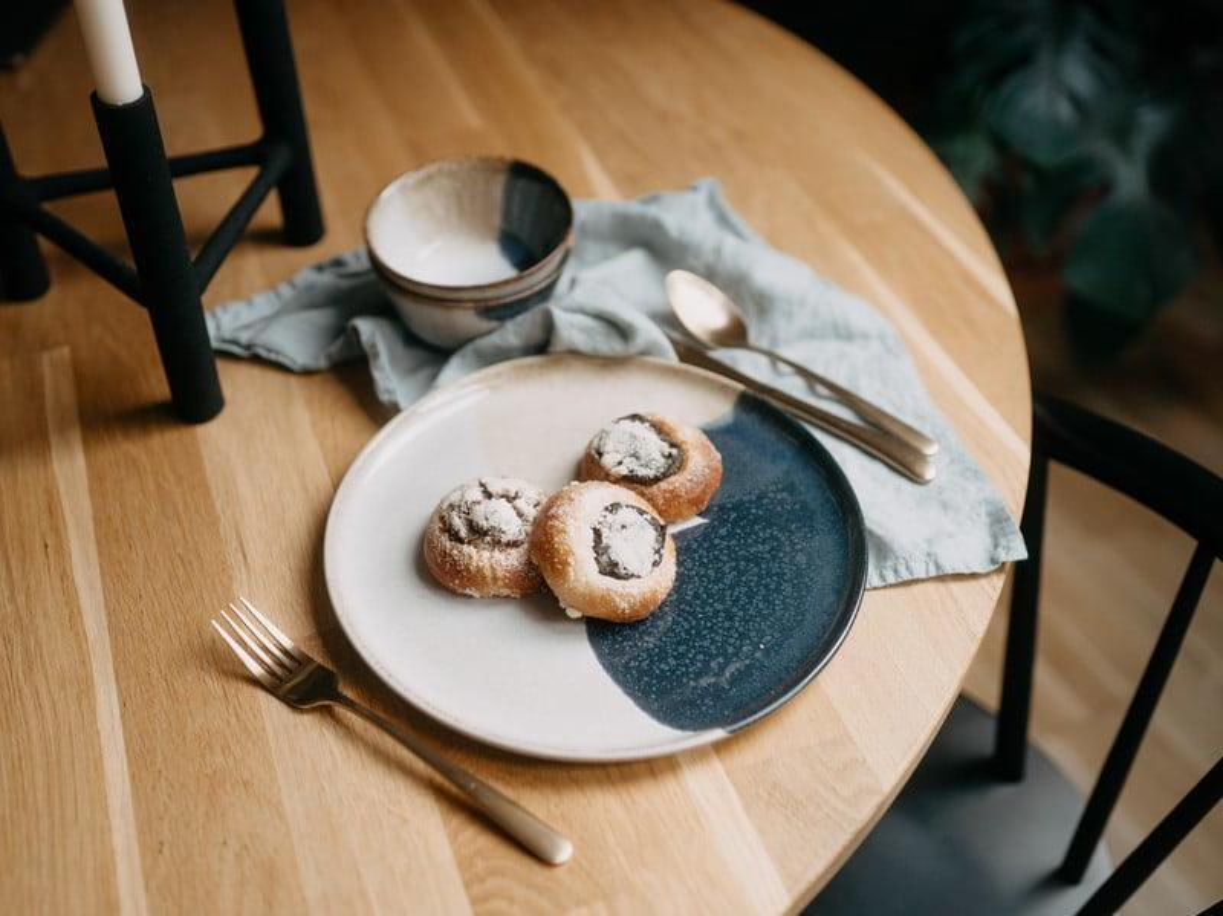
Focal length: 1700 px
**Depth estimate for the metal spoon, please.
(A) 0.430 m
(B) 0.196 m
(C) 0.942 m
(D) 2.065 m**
(C)

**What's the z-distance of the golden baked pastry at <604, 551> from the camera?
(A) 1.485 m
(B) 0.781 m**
(B)

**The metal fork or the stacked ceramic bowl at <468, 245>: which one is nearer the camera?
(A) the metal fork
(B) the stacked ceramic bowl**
(A)

